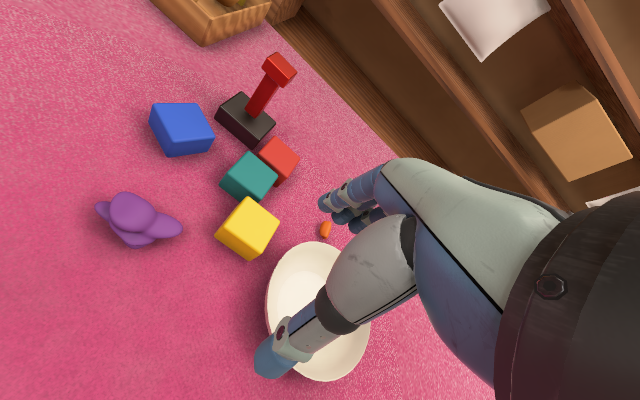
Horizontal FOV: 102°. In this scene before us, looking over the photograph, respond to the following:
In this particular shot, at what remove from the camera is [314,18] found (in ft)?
6.134

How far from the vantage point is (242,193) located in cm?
54.9

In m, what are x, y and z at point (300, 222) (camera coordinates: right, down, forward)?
(-0.050, 0.057, 0.660)

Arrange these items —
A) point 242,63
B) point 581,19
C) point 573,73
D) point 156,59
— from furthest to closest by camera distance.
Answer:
1. point 573,73
2. point 581,19
3. point 242,63
4. point 156,59

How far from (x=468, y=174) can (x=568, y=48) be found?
1.014 metres

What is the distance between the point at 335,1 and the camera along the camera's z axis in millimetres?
1765

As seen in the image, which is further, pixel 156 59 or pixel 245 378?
pixel 156 59

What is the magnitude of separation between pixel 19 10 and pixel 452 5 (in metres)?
1.483

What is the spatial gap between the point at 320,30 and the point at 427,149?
4.001 feet

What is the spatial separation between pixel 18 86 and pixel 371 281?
0.643m

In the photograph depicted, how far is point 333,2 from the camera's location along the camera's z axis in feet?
5.813

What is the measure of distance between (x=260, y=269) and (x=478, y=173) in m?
2.300

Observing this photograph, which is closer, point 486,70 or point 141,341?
point 141,341

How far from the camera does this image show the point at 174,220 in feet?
1.467

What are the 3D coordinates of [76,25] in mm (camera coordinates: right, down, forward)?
(-490, -351, 522)

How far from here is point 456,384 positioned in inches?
29.90

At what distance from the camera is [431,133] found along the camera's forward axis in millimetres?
2147

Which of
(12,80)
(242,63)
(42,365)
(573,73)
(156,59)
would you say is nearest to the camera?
(42,365)

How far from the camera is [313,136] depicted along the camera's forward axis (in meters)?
0.853

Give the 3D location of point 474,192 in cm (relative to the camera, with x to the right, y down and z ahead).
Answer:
(4.0, -0.2, 6.8)

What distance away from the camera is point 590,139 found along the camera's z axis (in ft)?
4.183

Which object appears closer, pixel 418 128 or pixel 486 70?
pixel 486 70

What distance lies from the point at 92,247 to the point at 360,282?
0.474m
